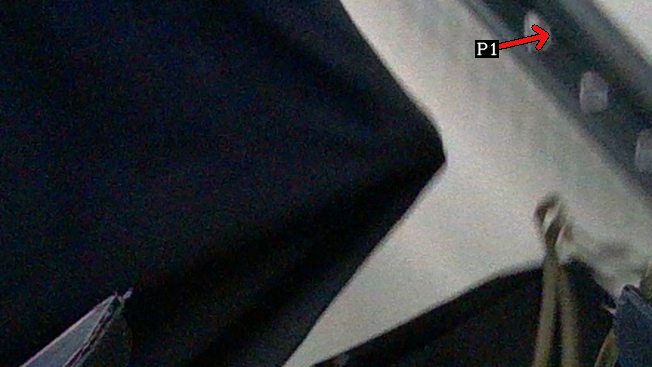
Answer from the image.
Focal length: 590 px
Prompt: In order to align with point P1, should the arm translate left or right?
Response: Right

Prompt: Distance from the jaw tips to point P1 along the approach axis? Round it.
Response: 29 cm

